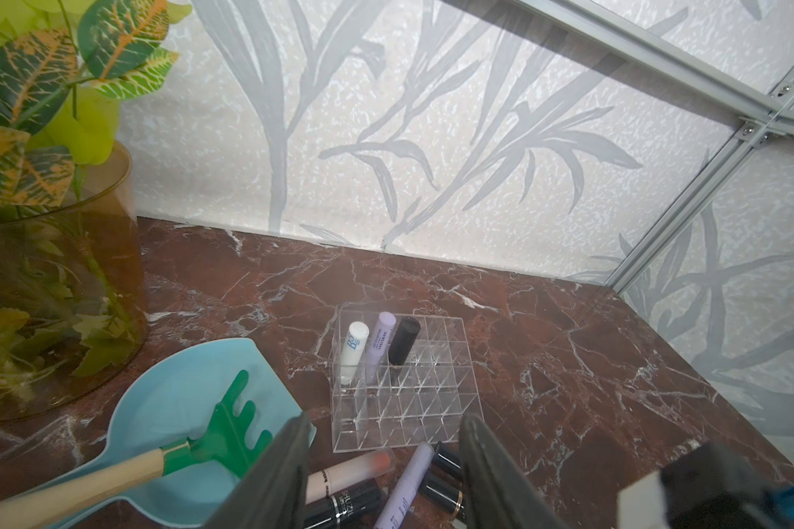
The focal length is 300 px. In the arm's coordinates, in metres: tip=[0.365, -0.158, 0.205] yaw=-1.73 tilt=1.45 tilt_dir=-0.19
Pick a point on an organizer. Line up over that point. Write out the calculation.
Organizer: pixel (404, 410)
Where the gripper would land: below the image
Error right in the image ≈ 0.079 m
Error up in the image ≈ 0.126 m
Image right, in the arm's axes = (cos(yaw), sin(yaw)) = (cos(-1.73), sin(-1.73)) = (-0.159, -0.987)
Image up, in the arm's axes = (-sin(yaw), cos(yaw)) = (0.987, -0.159)
Move = error right × image right + error up × image up = 0.079 × (-0.159, -0.987) + 0.126 × (0.987, -0.159) = (0.112, -0.098) m
New position = tip + move = (0.365, -0.158) + (0.112, -0.098) = (0.477, -0.256) m
Distance to move = √(0.112² + (-0.098)²) = 0.149 m
Lined up to begin with (within 0.02 m)? 0.149 ≥ 0.02, so no
